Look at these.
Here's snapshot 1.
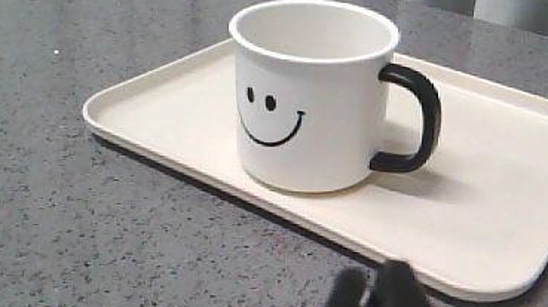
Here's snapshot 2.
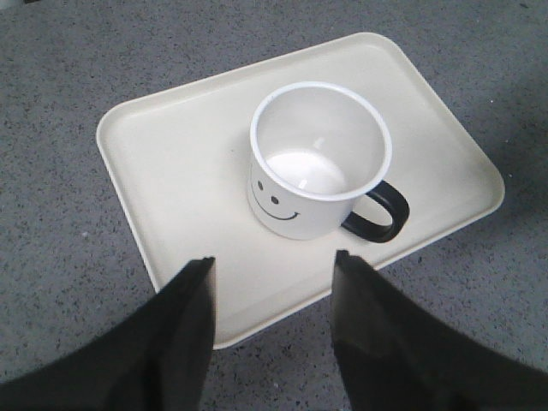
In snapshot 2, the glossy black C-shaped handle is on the right.
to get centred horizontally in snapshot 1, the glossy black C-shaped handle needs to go left.
